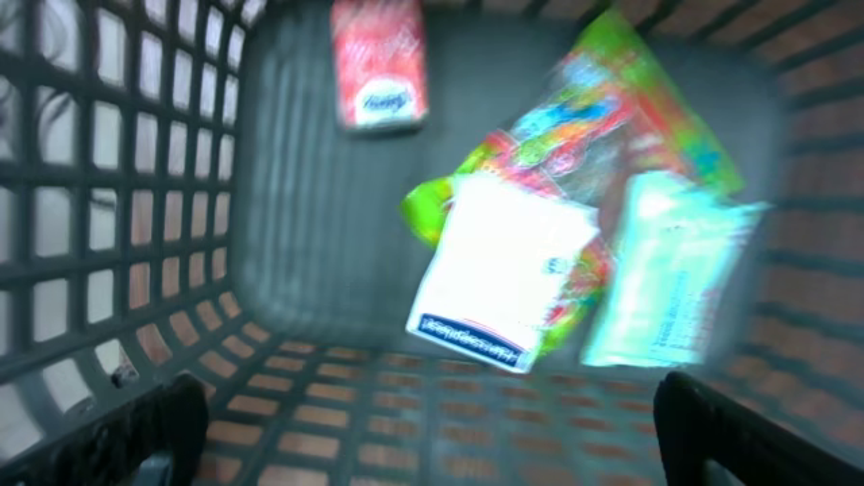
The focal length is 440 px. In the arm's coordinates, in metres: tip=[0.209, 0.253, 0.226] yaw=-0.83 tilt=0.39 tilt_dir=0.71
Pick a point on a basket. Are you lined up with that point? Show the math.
Basket: pixel (213, 261)
Going straight down, the gripper lands at: (428, 278)
Error right in the image ≈ -0.133 m
Error up in the image ≈ 0.009 m
Image right, in the arm's axes = (cos(yaw), sin(yaw)) = (cos(-0.83), sin(-0.83)) = (0.675, -0.738)
Image up, in the arm's axes = (-sin(yaw), cos(yaw)) = (0.738, 0.675)
Move = error right × image right + error up × image up = -0.133 × (0.675, -0.738) + 0.009 × (0.738, 0.675) = (-0.083, 0.104) m
New position = tip + move = (0.209, 0.253) + (-0.083, 0.104) = (0.126, 0.357) m
Distance to move = √((-0.083)² + 0.104²) = 0.133 m
Lined up (within 0.02 m)? 0.133 ≥ 0.02, so no
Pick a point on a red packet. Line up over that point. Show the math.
Red packet: pixel (380, 45)
Going straight down, the gripper lands at: (428, 278)
Error right in the image ≈ -0.030 m
Error up in the image ≈ 0.139 m
Image right, in the arm's axes = (cos(yaw), sin(yaw)) = (cos(-0.83), sin(-0.83)) = (0.675, -0.738)
Image up, in the arm's axes = (-sin(yaw), cos(yaw)) = (0.738, 0.675)
Move = error right × image right + error up × image up = -0.030 × (0.675, -0.738) + 0.139 × (0.738, 0.675) = (0.082, 0.116) m
New position = tip + move = (0.209, 0.253) + (0.082, 0.116) = (0.291, 0.369) m
Distance to move = √(0.082² + 0.116²) = 0.142 m
Lined up before the move (within 0.02 m)? 0.142 ≥ 0.02, so no
